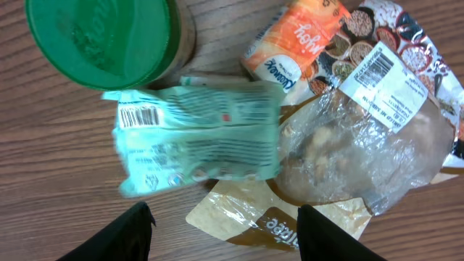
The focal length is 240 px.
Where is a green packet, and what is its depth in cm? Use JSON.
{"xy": [196, 133], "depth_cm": 14.9}
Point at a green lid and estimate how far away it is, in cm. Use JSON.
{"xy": [106, 40], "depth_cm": 10.9}
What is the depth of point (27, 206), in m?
0.236
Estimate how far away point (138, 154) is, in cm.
14.7
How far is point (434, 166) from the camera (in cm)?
16.5
